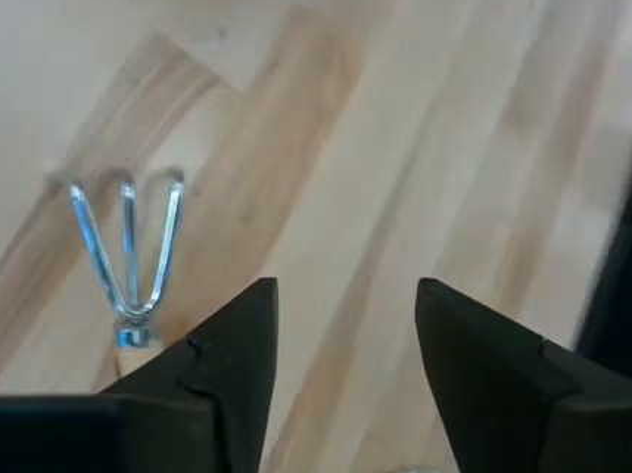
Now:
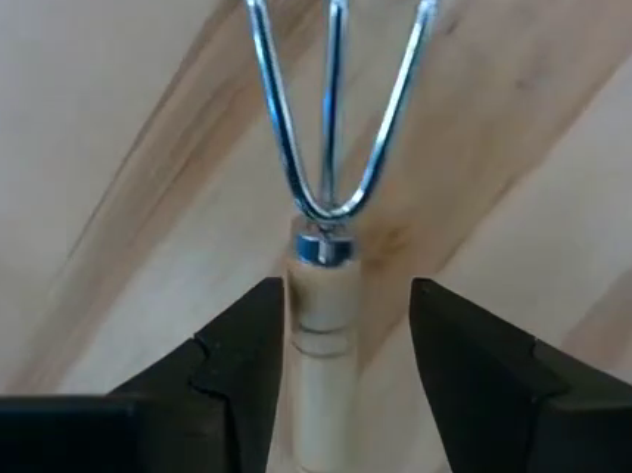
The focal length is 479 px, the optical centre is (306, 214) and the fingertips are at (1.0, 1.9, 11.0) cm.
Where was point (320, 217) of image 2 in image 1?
[133, 315]
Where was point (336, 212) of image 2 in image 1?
[143, 310]
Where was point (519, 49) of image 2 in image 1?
[238, 201]
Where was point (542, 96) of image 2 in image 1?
[257, 225]
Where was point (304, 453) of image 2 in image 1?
out of view
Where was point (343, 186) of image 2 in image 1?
[144, 293]
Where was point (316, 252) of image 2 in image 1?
[131, 339]
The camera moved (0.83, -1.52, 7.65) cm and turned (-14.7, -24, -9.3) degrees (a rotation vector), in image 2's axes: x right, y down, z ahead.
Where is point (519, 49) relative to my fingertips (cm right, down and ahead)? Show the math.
In image 1: (238, 201)
Lens distortion: small
Without the rotation = (238, 201) rotated by (14.7, 24, 9.3) degrees = (459, 76)
Parallax in x = 459 - 519 = -60 px
Pixels from centre = 459 - 306 = 153 px
Depth = (focal length * move right - pixels from centre * move ahead) / parallax = (479 * 0.83 - 153 * 7.65) / (-60) = (397.57 - 1170.45) / (-60) = -772.88 / (-60) = 12.9 cm
Right of the camera = (x - centre x) * depth / focal length = (519 - 306) * 12.9 / 479 = 5.7 cm
Down from the camera = (y - centre y) * depth / focal length = (49 - 214) * 12.9 / 479 = -4.4 cm
Offset = (right, down, depth) - fingertips = (5.7, -4.4, 12.9) - (1.0, 1.9, 11.0) = (4.7, -6.3, 1.9) cm
If I closed now, would that point be between the fingertips? no
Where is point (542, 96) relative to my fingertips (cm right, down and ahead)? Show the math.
In image 1: (257, 225)
Lens distortion: small
Without the rotation = (257, 225) rotated by (14.7, 24, 9.3) degrees = (475, 105)
Parallax in x = 475 - 542 = -67 px
Pixels from centre = 475 - 306 = 169 px
Depth = (focal length * move right - pixels from centre * move ahead) / parallax = (479 * 0.83 - 169 * 7.65) / (-67) = (397.57 - 1292.85) / (-67) = -895.28 / (-67) = 13.4 cm
Right of the camera = (x - centre x) * depth / focal length = (542 - 306) * 13.4 / 479 = 6.6 cm
Down from the camera = (y - centre y) * depth / focal length = (96 - 214) * 13.4 / 479 = -3.3 cm
Offset = (right, down, depth) - fingertips = (6.6, -3.3, 13.4) - (1.0, 1.9, 11.0) = (5.6, -5.2, 2.4) cm
If I closed now, would that point be between the fingertips? no
